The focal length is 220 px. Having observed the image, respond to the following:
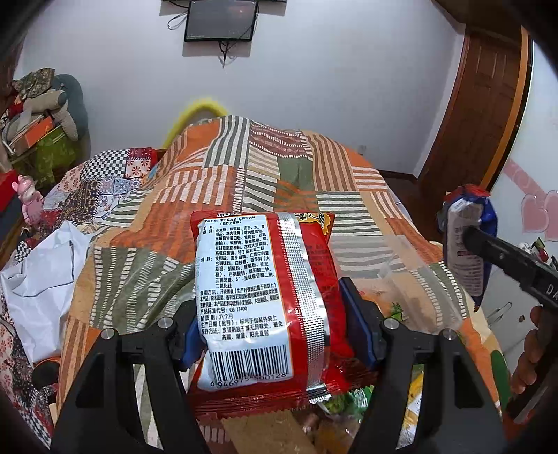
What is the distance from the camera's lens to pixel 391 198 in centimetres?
54.3

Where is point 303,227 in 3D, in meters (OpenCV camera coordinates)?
(0.012, 0.001, 0.112)

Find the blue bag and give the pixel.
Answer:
[467,241]

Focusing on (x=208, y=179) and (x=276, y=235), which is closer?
(x=276, y=235)

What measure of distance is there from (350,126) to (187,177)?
58.55 inches

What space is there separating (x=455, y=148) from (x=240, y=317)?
7.422 feet

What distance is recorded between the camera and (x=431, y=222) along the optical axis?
1531 millimetres

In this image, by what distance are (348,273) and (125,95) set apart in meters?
1.531

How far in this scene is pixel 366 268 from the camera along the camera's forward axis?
0.332 m

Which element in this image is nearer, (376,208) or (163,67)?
(376,208)

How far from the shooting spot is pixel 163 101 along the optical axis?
104.3 cm

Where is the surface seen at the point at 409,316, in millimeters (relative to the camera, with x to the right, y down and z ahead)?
(183, 127, 241)

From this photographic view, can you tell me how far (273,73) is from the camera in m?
1.119

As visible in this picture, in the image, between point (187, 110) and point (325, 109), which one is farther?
point (325, 109)

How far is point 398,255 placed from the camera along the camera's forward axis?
360mm

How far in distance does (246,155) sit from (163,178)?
21.0 cm

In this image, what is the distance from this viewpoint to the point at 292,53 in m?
1.034

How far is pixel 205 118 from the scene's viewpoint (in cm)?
121.9

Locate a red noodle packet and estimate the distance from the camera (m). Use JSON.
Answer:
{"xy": [265, 300], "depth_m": 0.080}

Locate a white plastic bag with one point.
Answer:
[38, 276]
